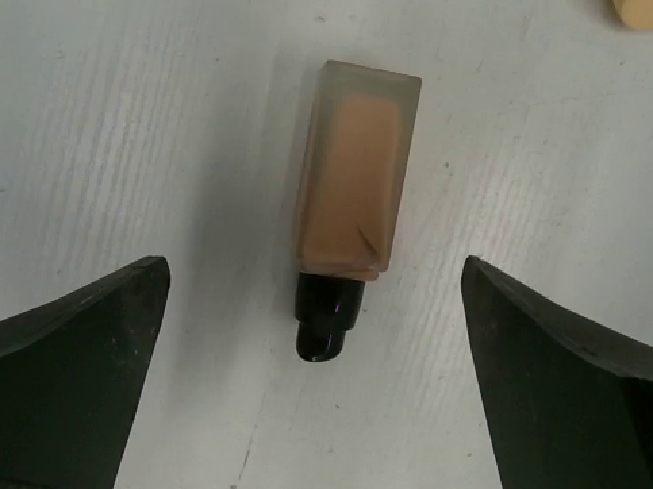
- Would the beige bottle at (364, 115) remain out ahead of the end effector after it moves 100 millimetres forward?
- no
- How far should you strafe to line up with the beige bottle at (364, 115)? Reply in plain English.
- Around 15 millimetres to the right.
